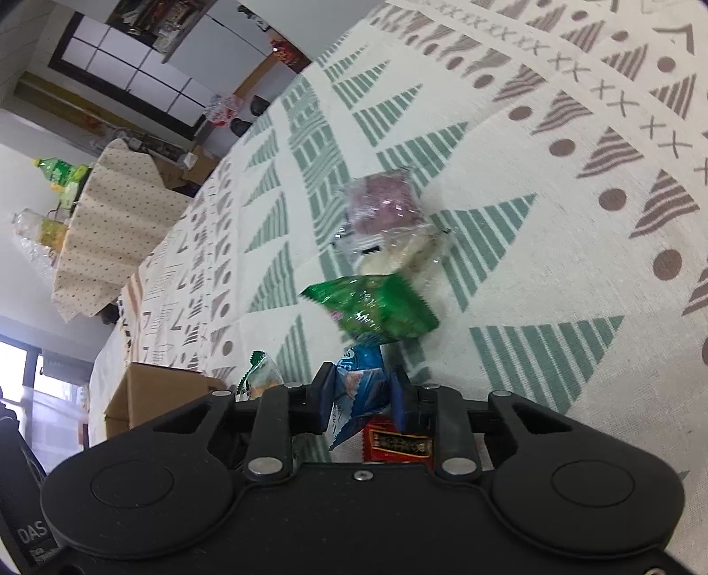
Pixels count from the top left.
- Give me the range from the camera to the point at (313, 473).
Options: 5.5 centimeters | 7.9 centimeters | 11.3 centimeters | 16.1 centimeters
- 5.5 centimeters
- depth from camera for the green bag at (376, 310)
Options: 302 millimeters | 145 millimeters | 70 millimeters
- 145 millimeters
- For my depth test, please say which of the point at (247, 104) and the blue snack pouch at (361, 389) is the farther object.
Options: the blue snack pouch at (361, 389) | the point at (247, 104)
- the point at (247, 104)
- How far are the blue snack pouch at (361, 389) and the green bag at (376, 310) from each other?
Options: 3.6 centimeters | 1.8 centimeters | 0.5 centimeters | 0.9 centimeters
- 3.6 centimeters
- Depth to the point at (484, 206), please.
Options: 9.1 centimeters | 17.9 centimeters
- 17.9 centimeters
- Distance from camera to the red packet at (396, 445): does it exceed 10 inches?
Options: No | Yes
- No
